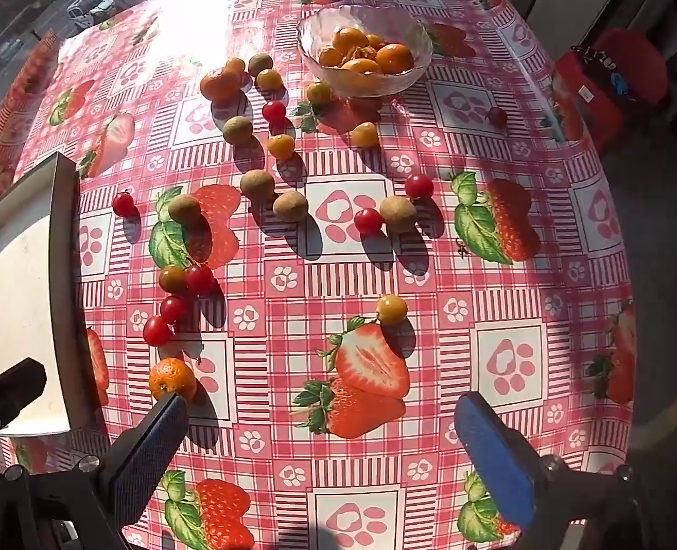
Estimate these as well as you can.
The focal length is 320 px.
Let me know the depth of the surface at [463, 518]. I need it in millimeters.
approx. 189 mm

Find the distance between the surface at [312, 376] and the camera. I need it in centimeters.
approx. 21.8 cm

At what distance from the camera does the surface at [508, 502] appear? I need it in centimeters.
approx. 5.9 cm

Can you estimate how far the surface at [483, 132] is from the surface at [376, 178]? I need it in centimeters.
approx. 12.6 cm

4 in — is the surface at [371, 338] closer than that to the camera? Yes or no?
no

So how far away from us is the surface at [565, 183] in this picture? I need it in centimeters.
approx. 23.9 cm

